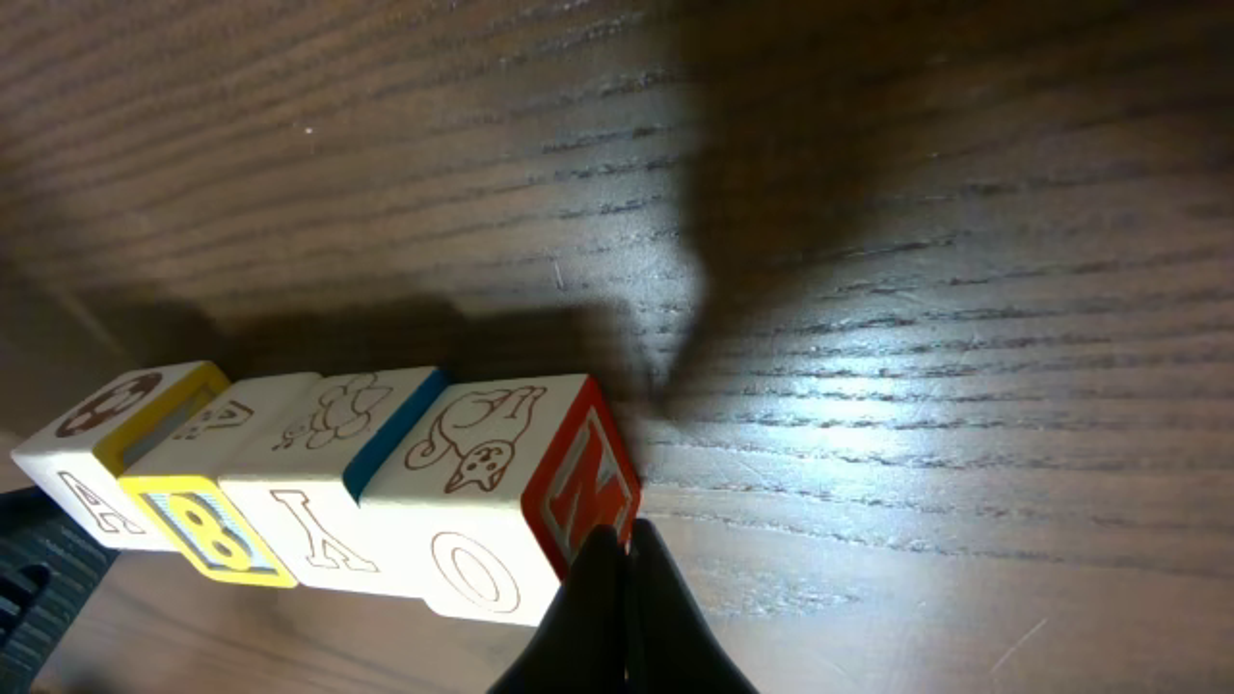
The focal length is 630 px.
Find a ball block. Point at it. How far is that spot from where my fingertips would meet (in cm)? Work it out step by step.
Where the fingertips would meet: pixel (610, 574), depth ≈ 9.5 cm
Ball block: pixel (297, 479), depth ≈ 9.6 cm
Forward = object depth - fingertip depth = 9.6 - 9.5 = 0.1 cm
Right of the fingertips ≈ -4.8 cm
Down from the fingertips ≈ -1.4 cm
Straight-line distance = √(forward² + right² + down²) = √(0.1² + (-4.8)² + (-1.4)²) = 5.0 cm
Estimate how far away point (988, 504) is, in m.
0.095
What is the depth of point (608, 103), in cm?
7.8
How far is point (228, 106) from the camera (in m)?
0.096
